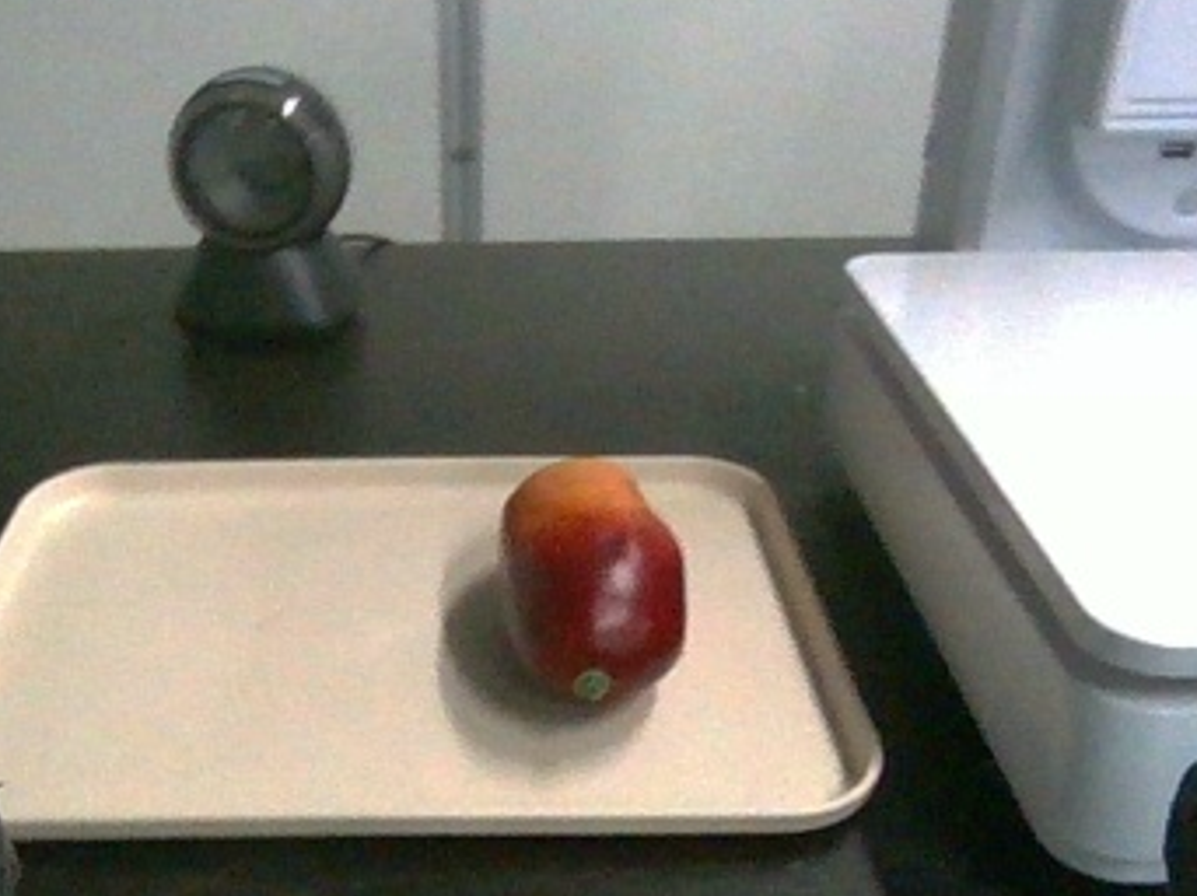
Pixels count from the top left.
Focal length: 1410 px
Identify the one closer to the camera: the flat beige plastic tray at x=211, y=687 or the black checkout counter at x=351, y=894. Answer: The black checkout counter sits closer.
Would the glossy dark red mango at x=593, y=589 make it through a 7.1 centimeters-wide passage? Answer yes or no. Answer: yes
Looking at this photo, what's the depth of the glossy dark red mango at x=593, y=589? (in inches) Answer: Close to 17.0 inches.
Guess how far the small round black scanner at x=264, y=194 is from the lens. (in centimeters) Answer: The camera is 71.4 centimeters from the small round black scanner at x=264, y=194.
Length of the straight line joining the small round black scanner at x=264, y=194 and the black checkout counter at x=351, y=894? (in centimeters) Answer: It comes to 42.6 centimeters.
